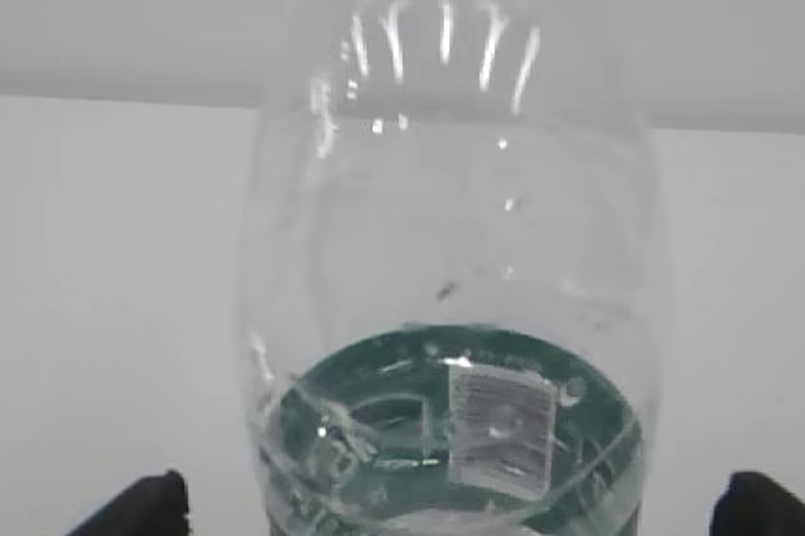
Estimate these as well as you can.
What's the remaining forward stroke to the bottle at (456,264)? roughly 20.4 cm
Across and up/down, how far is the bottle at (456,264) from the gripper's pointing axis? right 0.8 cm, down 4.6 cm
